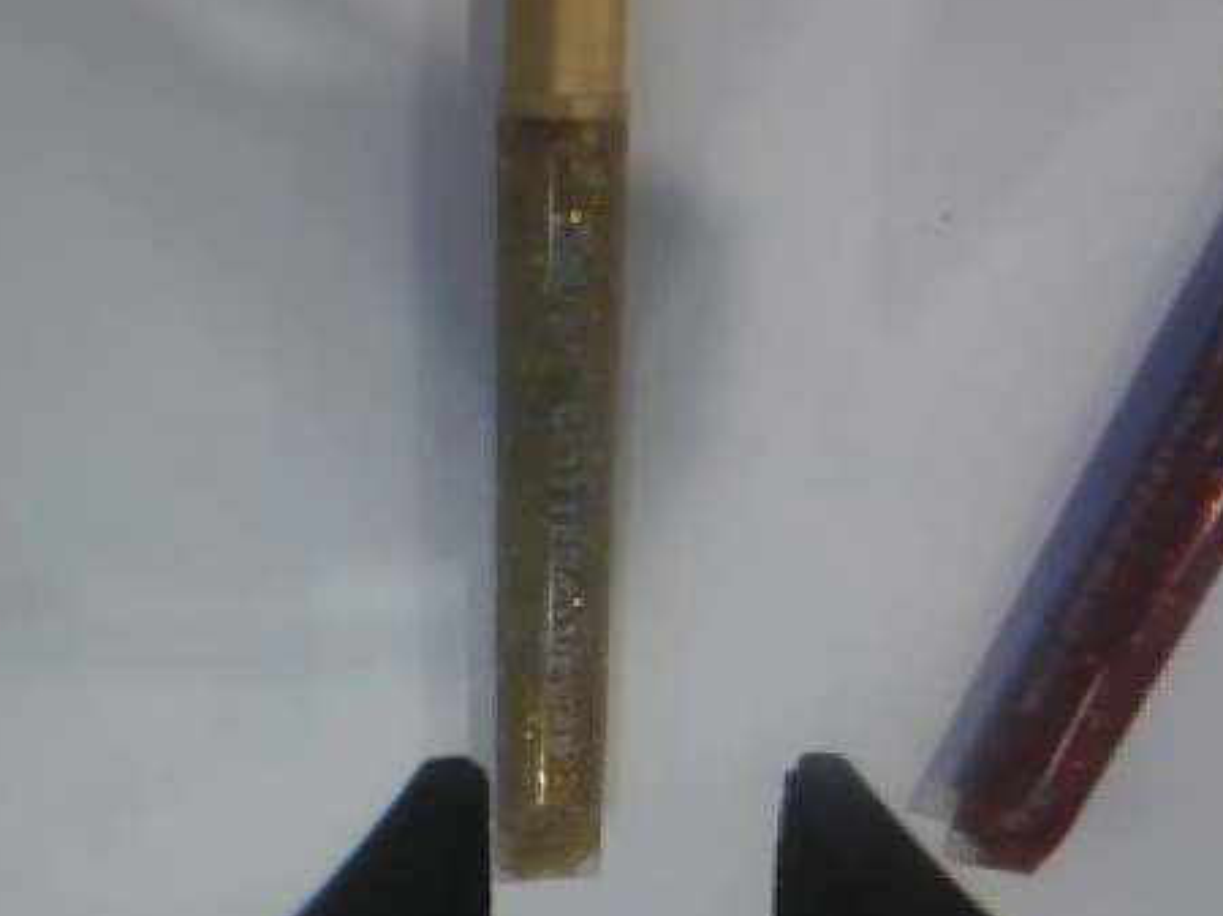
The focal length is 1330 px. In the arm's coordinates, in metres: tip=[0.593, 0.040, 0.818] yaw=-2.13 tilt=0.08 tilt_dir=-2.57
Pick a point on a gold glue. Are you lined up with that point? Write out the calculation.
Gold glue: pixel (558, 515)
Spot straight below the gripper: (604, 621)
Offset right in the picture: about -0.005 m
Offset up in the picture: about 0.014 m
Picture right, in the arm's axes = (cos(yaw), sin(yaw)) = (cos(-2.13), sin(-2.13)) = (-0.531, -0.848)
Picture up, in the arm's axes = (-sin(yaw), cos(yaw)) = (0.848, -0.531)
Move = offset right * picture right + offset up * picture up = -0.005 * (-0.531, -0.848) + 0.014 * (0.848, -0.531) = (0.015, -0.003) m
Goal = tip + move = (0.593, 0.040) + (0.015, -0.003) = (0.608, 0.037) m
Distance to move = sqrt(0.015^2 + (-0.003)^2) = 0.015 m
Lined up (within 0.02 m)? 0.015 < 0.02, so yes
